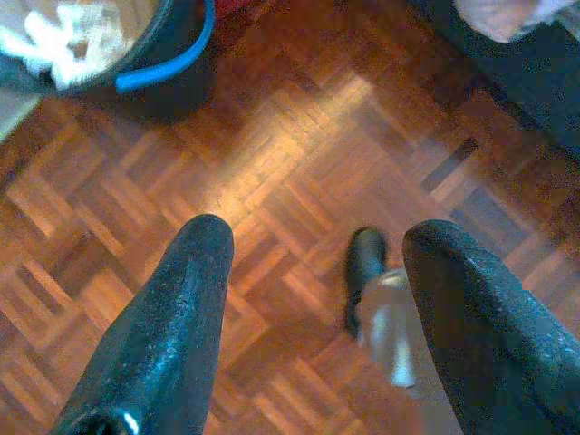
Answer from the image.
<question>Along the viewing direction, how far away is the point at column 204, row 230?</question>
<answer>It's roughly 9.0 cm from the lens.</answer>
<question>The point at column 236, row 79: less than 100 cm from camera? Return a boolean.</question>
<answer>True</answer>
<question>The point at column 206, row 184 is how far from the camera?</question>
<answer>It's 68.9 cm away.</answer>
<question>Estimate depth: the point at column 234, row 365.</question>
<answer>Its depth is about 68.9 cm.</answer>
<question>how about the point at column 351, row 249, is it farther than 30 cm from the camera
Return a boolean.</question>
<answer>True</answer>
